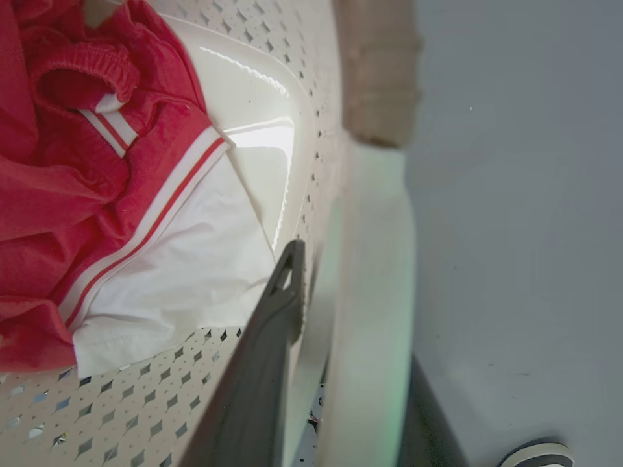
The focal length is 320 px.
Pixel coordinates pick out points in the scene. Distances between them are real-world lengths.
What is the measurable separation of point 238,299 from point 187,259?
0.144 feet

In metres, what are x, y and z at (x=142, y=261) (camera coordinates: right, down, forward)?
(-0.111, 0.018, 0.211)

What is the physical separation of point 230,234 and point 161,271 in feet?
0.166

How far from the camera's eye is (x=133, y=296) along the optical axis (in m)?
0.209

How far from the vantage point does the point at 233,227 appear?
0.220m

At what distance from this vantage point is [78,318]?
0.645 feet

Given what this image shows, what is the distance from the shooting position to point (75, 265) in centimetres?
20.2

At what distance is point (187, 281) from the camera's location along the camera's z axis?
0.716 ft

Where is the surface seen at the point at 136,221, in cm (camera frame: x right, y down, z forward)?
(-11.0, -0.8, 20.2)

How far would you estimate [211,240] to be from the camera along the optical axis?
217 millimetres

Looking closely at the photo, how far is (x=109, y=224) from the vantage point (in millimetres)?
198

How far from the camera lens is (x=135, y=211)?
0.651 ft

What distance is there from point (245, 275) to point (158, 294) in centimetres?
5.9

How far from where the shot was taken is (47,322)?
0.613 feet

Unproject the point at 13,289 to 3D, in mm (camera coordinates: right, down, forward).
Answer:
(-176, 33, 185)
